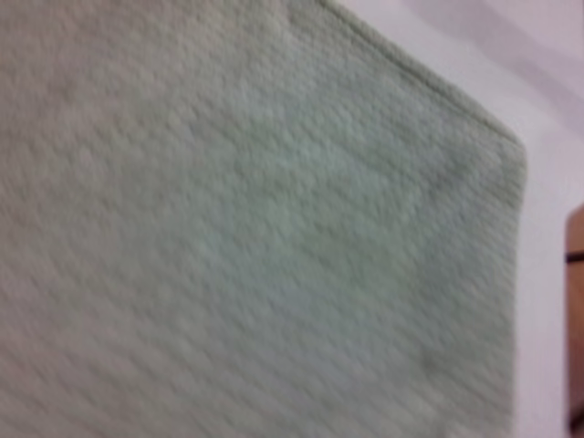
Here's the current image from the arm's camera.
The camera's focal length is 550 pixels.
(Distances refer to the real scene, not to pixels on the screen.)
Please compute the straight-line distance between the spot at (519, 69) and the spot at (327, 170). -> 25cm
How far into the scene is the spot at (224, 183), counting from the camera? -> 26cm
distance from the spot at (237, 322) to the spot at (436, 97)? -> 22cm
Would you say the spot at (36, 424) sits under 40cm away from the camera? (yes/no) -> Yes
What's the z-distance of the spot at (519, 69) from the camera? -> 46cm
